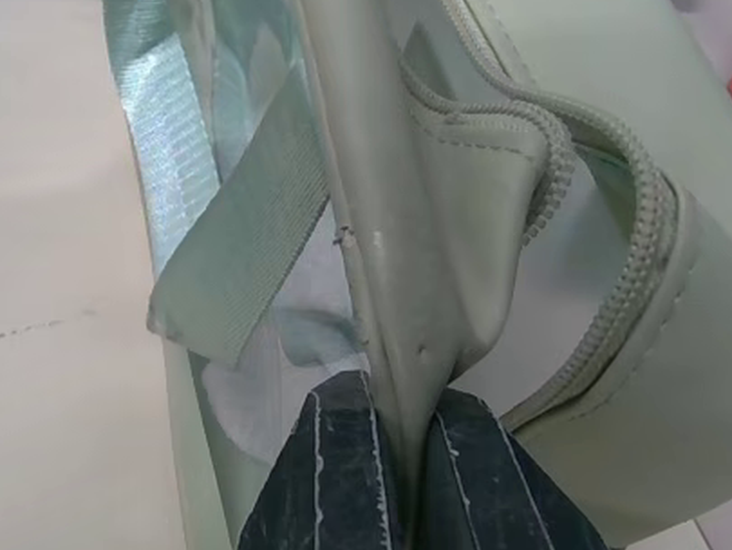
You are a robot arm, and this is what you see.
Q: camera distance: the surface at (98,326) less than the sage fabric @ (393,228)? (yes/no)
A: No.
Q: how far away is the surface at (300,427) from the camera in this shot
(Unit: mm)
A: 77
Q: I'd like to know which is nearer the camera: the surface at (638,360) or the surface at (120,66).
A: surface at (638,360)
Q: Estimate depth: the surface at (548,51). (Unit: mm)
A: 111
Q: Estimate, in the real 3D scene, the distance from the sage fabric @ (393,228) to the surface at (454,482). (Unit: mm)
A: 32
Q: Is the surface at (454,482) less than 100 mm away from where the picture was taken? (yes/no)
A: Yes.
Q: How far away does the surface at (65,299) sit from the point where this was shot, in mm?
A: 227
